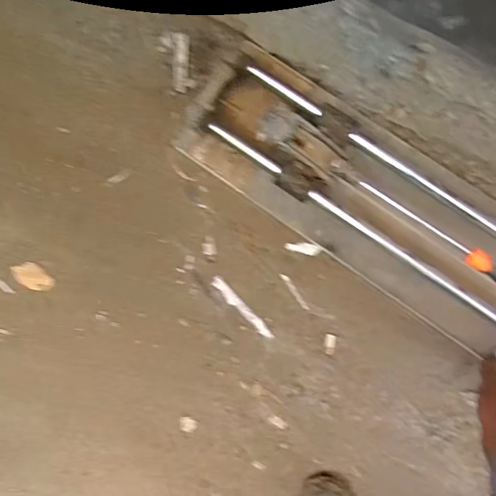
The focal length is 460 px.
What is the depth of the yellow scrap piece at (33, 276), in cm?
74.8
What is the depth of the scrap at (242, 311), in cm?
71.8
